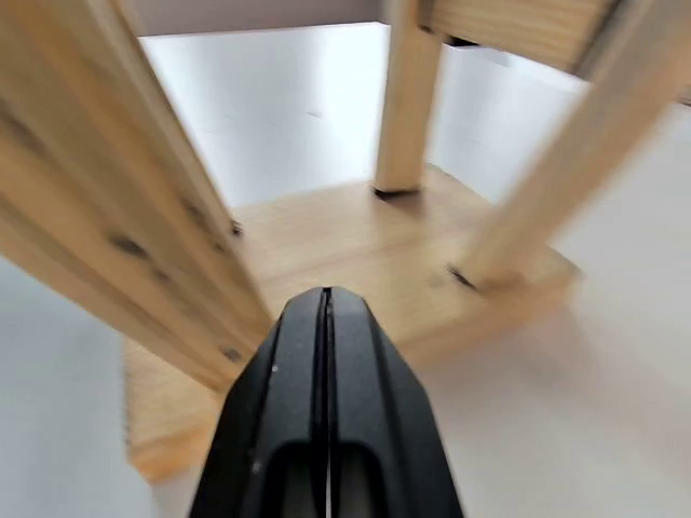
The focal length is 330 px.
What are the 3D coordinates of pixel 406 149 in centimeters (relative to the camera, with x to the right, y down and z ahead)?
(4.4, -8.0, 20.5)

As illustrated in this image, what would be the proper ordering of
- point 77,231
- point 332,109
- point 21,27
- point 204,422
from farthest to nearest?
point 332,109, point 204,422, point 77,231, point 21,27

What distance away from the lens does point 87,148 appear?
0.208 ft

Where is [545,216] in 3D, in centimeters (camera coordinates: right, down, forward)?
(8.1, -2.4, 12.8)

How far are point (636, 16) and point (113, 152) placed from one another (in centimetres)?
13.3

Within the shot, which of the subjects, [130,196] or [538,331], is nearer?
[130,196]

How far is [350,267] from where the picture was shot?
7.09 inches

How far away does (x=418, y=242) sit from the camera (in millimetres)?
193

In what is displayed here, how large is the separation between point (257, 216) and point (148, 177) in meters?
0.139

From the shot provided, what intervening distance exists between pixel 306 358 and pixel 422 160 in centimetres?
18.4

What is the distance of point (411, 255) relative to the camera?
18.6 centimetres

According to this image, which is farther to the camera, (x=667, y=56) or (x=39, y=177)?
(x=667, y=56)

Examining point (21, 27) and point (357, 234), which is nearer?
point (21, 27)

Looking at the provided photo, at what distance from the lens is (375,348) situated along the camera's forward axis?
70 millimetres

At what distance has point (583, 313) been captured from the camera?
0.196m

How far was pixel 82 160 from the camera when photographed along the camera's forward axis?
0.208ft

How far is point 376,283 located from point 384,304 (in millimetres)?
14

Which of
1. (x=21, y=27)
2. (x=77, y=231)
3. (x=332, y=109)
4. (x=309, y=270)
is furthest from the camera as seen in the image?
(x=332, y=109)

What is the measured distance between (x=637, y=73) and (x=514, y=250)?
7.2 cm

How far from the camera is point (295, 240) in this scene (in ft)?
0.644

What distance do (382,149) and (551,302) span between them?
13.5 cm

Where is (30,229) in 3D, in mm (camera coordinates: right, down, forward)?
(-61, -10, 65)

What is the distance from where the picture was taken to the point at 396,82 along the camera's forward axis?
0.583 feet
